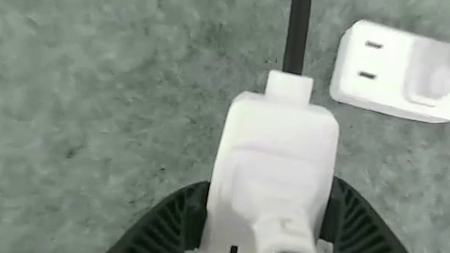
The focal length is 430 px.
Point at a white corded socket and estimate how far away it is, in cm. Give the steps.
Location: (272, 147)
Endpoints: (213, 170), (328, 194)
Span in the image = sqrt((328 - 213)^2 + (194 - 170)^2) = 117 px
Physical span ≈ 3.2 cm
Distance from the camera = focal length * physical span / span in the image = 430 * 3.2 / 117 = 11.8 cm
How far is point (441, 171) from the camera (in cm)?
18.1
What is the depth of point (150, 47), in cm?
17.2
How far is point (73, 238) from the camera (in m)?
0.16
